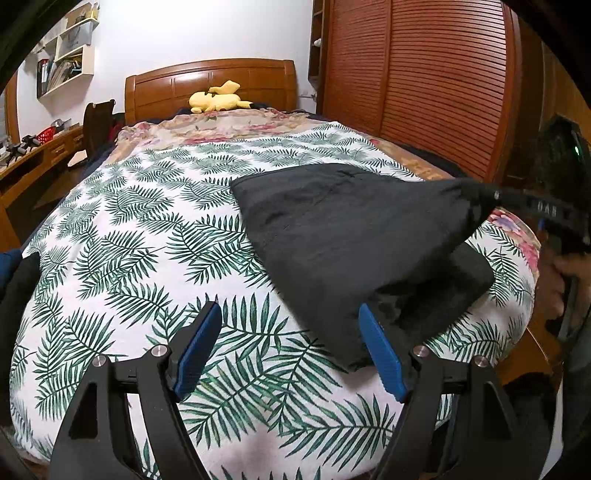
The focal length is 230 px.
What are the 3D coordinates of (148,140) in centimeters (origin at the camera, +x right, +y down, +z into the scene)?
(-79.7, -61.8, 99.4)

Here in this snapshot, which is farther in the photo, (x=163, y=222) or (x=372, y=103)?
(x=372, y=103)

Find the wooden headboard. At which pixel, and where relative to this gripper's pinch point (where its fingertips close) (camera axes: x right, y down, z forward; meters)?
(211, 79), offset (-0.609, -1.344, 1.192)

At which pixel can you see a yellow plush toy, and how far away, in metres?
(218, 100), 1.308 metres

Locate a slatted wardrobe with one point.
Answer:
(425, 74)

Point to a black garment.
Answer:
(332,240)

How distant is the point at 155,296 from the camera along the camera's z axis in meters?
0.253

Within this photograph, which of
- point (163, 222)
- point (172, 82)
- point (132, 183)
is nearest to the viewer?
point (163, 222)

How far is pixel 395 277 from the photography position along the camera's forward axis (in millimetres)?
169

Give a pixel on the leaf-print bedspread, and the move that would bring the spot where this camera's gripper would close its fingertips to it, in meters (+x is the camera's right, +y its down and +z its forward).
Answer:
[140,240], offset (-0.260, -0.052, 0.207)

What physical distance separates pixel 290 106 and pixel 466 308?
6.444ft

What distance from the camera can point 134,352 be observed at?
184mm

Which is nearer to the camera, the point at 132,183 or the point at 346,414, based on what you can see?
the point at 346,414

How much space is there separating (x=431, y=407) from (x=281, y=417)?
0.491 feet

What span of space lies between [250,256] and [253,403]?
0.206 m

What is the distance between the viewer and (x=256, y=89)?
4.877 feet

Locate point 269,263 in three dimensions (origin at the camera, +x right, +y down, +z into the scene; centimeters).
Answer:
(-2.4, 1.6, 27.2)

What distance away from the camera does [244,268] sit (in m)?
0.303

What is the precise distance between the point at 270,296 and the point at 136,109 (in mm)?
1872

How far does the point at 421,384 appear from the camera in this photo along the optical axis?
5.8 centimetres

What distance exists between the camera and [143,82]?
3.700ft

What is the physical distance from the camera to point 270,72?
4.803 feet
